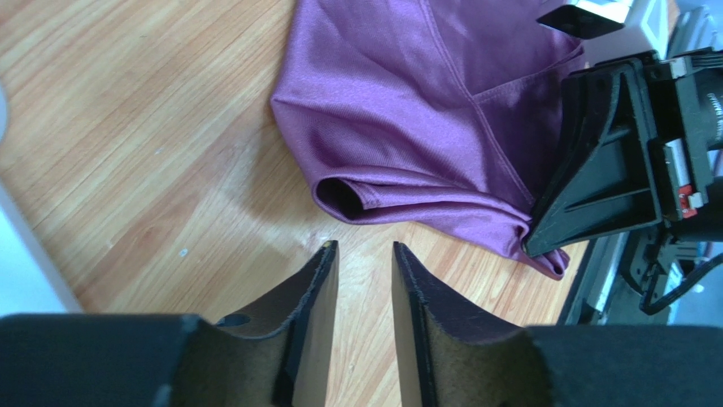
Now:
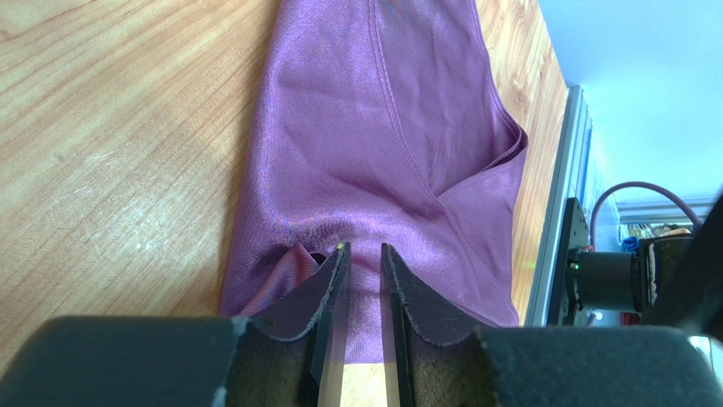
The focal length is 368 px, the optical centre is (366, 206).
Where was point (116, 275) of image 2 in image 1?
[210, 79]
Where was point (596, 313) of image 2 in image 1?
[705, 256]
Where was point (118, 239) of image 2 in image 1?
[211, 57]
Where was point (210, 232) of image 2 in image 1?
[270, 67]
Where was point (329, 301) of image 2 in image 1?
on the gripper
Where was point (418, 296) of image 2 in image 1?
on the gripper
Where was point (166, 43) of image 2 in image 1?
out of view
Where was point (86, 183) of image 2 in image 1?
[194, 20]
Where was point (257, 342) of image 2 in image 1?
on the gripper
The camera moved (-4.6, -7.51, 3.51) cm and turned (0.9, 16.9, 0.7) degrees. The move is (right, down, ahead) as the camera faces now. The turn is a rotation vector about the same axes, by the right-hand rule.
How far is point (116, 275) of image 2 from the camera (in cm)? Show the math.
Match in image 1: (210, 79)
Lens distortion: small
Without the rotation = (210, 79) rotated by (-0.9, -16.9, -0.7) degrees = (58, 64)
Parallax in y = 64 - 275 = -211 px
Pixels from centre = 64 - 206 = -142 px
Depth = (focal length * move down - pixels from centre * move ahead) / parallax = (368 * (-7.51) - (-142) * 3.51) / (-211) = (-2763.68 - (-498.42)) / (-211) = -2265.26 / (-211) = 10.7 cm
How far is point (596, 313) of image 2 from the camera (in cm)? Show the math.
Match in image 1: (705, 256)
Lens distortion: small
Without the rotation = (705, 256) rotated by (-0.9, -16.9, -0.7) degrees = (544, 249)
Parallax in y = 249 - 313 = -64 px
Pixels from centre = 249 - 206 = 43 px
Depth = (focal length * move down - pixels from centre * move ahead) / parallax = (368 * (-7.51) - 43 * 3.51) / (-64) = (-2763.68 - 150.93) / (-64) = -2914.61 / (-64) = 45.5 cm
